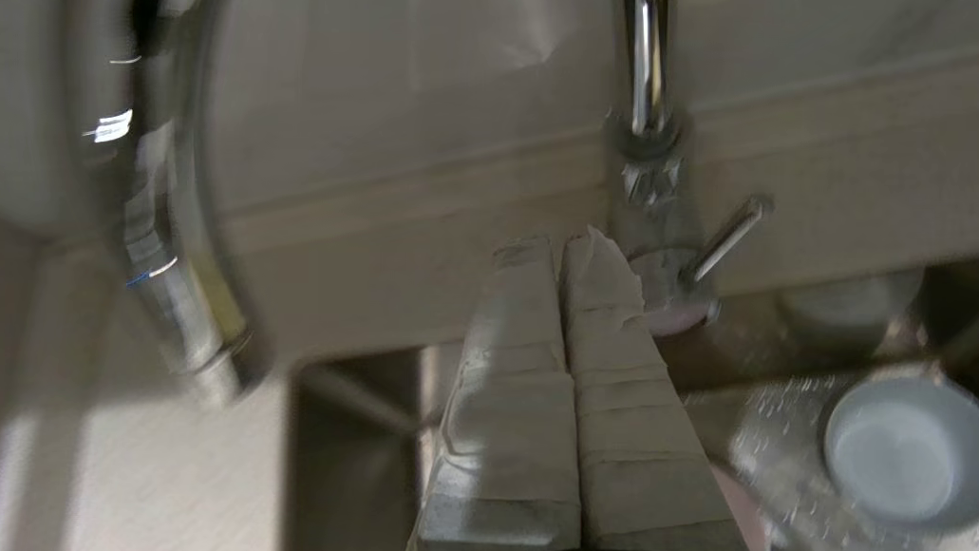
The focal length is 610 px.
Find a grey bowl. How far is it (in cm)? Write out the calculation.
Pixel: (913, 446)
Endpoints: (907, 527), (926, 376)
Apparent span = √((926 − 907)² + (527 − 376)²) = 152 px
Real span ≈ 12.0 cm
Depth = focal length × real span / apparent span = 610 × 12.0 / 152 = 48.2 cm
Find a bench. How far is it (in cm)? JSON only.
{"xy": [881, 205], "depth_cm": 36.5}
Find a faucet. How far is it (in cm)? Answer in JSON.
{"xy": [643, 63], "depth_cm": 24.3}
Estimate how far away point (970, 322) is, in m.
0.45
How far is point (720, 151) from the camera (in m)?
0.39
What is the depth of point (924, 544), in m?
0.47
